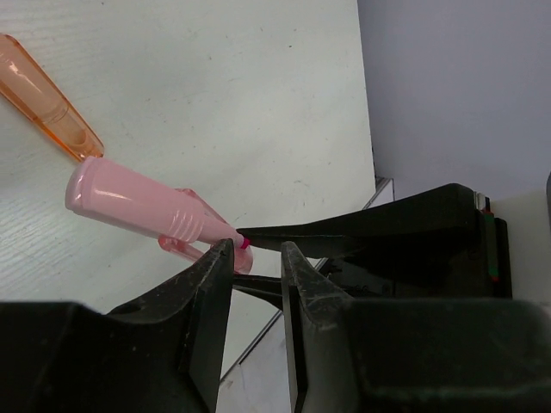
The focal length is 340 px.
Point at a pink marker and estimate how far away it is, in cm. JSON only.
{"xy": [106, 193], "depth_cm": 10.9}
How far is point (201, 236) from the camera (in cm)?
14.1
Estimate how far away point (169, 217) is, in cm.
12.5
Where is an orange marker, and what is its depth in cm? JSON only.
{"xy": [26, 85], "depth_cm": 19.1}
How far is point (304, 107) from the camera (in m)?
0.430
